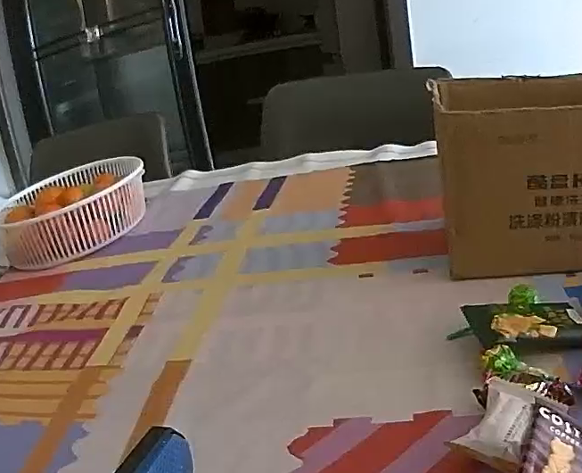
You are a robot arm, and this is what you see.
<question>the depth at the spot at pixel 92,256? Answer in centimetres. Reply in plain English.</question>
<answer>From where the picture was taken, the spot at pixel 92,256 is about 69.8 centimetres away.</answer>
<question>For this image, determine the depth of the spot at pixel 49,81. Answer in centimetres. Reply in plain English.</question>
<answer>The spot at pixel 49,81 lies at roughly 193.6 centimetres from the camera.</answer>
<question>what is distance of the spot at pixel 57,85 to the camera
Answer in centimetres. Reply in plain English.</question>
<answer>Looking through the camera, the spot at pixel 57,85 is about 193.7 centimetres away.</answer>
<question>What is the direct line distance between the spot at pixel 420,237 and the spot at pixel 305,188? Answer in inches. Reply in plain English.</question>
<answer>The distance from the spot at pixel 420,237 to the spot at pixel 305,188 is 9.8 inches.</answer>
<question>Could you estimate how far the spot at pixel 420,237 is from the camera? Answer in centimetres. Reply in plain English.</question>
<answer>The camera is separated from the spot at pixel 420,237 by 54.6 centimetres.</answer>
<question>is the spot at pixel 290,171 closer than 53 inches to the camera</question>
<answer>yes</answer>
